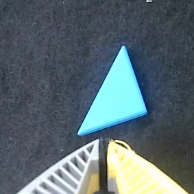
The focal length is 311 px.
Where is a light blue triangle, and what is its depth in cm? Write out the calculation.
Location: (116, 96)
Opposite edges: (99, 89), (146, 113)
Span in the image = √((146 − 99)² + (113 − 89)²) = 53 px
Real span ≈ 2.4 cm
Distance = focal length × real span ÷ span in the image = 311 × 2.4 ÷ 53 = 14.1 cm
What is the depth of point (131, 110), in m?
0.138
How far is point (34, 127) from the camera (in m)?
0.154
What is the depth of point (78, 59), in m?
0.156
